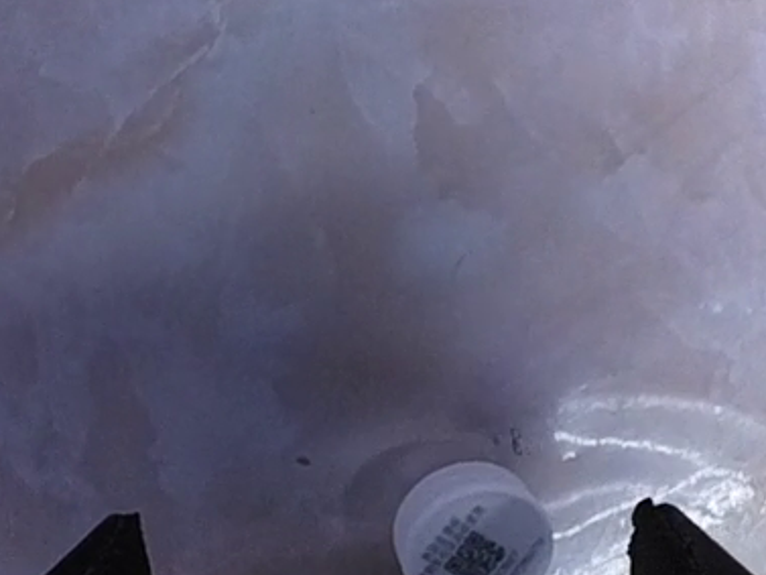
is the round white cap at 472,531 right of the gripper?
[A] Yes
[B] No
A
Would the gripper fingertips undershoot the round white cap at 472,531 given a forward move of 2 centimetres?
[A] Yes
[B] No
B
